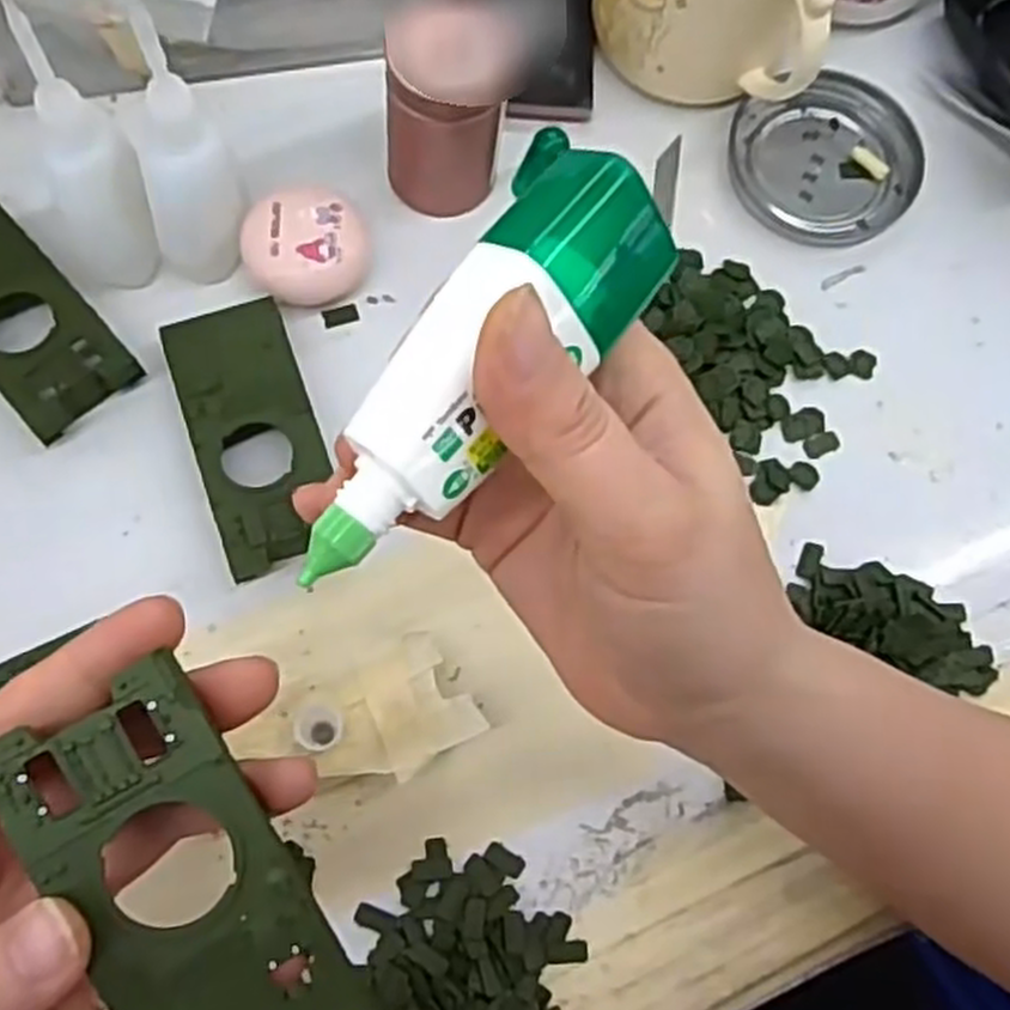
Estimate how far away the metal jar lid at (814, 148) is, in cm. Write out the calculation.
Opposite edges: (728, 159), (925, 159)
Physical span: about 8.3 cm
Span in pixels = 925 - 728 = 197 px
Focal length: about 950 px
Depth = focal length * physical span / span in pixels = 950 * 8.3 / 197 = 40.0 cm
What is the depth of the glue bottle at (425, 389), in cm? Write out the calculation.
Opposite edges: (593, 149), (309, 587)
Physical span: about 10.2 cm
Span in pixels = sqrt((593 - 309)^2 + (587 - 149)^2) = 522 px
Depth = focal length * physical span / span in pixels = 950 * 10.2 / 522 = 18.6 cm
